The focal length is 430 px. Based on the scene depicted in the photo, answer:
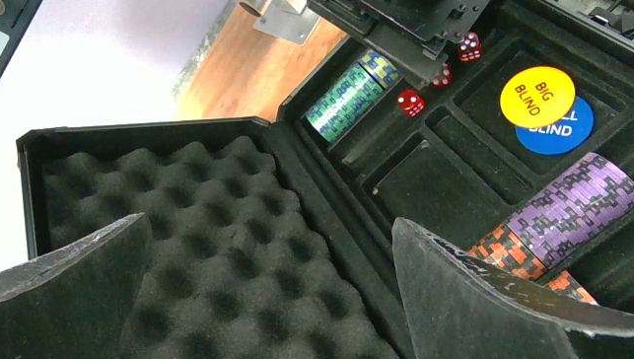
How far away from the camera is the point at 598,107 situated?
0.307m

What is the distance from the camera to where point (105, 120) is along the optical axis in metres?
0.605

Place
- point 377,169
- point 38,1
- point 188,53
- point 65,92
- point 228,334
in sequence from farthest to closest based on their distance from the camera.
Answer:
1. point 188,53
2. point 65,92
3. point 377,169
4. point 228,334
5. point 38,1

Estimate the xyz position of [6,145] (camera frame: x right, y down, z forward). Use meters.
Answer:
(-0.418, -0.046, 0.538)

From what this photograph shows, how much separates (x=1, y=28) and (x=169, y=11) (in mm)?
400

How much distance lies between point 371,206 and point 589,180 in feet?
0.499

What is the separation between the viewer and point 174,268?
281 millimetres

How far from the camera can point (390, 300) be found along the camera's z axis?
0.290 m

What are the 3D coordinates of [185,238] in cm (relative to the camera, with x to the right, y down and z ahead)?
(-9.6, 4.3, 30.4)

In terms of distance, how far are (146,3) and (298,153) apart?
13.57 inches

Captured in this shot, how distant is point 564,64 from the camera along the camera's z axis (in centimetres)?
31.6

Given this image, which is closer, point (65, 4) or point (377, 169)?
point (377, 169)

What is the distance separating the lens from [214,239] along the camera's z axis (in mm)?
313

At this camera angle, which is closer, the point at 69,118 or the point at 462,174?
the point at 462,174

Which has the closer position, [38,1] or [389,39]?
[38,1]

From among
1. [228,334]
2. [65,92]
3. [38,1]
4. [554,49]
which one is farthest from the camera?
[65,92]

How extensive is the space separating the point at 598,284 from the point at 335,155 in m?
0.219

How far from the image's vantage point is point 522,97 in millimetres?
330

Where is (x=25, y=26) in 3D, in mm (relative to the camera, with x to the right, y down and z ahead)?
(-156, -82, 214)

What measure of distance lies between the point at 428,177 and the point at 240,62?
296mm

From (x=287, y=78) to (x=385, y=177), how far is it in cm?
17.5

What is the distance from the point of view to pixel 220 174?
0.366 metres

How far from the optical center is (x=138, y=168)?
339 millimetres
